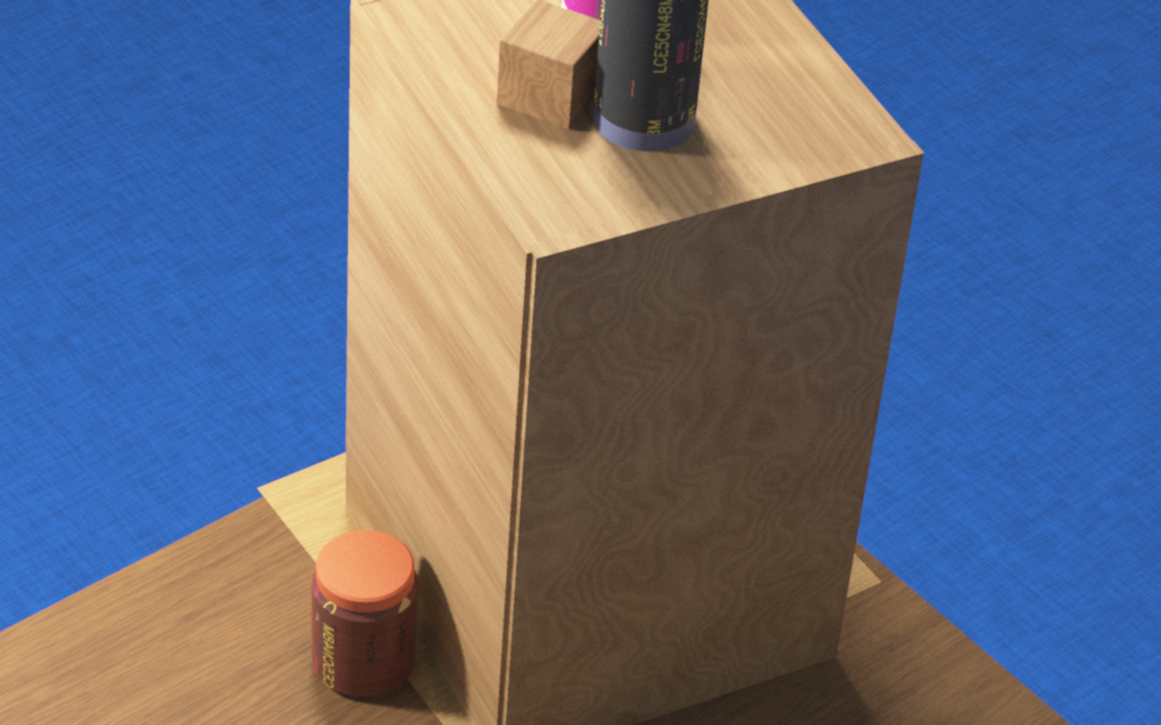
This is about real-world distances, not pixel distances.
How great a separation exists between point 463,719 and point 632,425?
336mm

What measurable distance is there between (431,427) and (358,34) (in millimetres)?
285

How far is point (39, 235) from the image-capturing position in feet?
13.038

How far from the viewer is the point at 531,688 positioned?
7.255 ft

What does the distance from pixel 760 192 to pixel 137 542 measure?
1756mm

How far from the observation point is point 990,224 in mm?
4103

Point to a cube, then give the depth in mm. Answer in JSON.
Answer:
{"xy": [549, 63], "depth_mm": 1990}

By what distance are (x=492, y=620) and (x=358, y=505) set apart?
0.867 ft

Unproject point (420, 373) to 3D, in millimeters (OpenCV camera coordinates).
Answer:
(-113, 8, 2182)

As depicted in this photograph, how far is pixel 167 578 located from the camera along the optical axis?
237.7cm

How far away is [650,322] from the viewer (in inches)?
79.14

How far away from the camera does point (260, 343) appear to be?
151.59 inches

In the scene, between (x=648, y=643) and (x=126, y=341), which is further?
(x=126, y=341)

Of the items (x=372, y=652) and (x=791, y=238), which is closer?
(x=791, y=238)

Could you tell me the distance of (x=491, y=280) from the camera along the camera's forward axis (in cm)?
199.8

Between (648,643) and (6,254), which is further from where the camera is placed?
(6,254)

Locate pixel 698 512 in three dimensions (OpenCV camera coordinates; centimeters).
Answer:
(8.3, 10.5, 216.5)

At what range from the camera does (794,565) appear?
225.7cm
